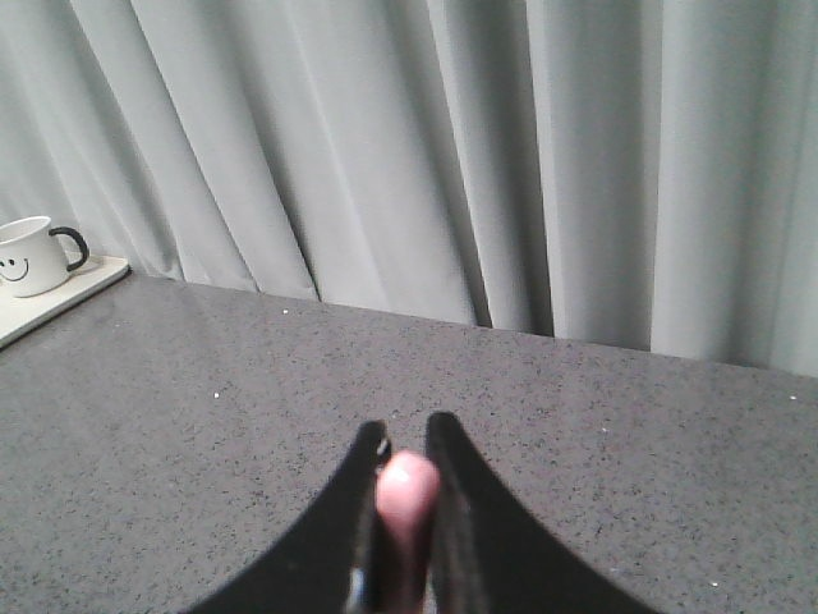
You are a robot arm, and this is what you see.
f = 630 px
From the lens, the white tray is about 85.6cm away.
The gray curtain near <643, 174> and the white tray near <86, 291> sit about 72.2cm from each other.
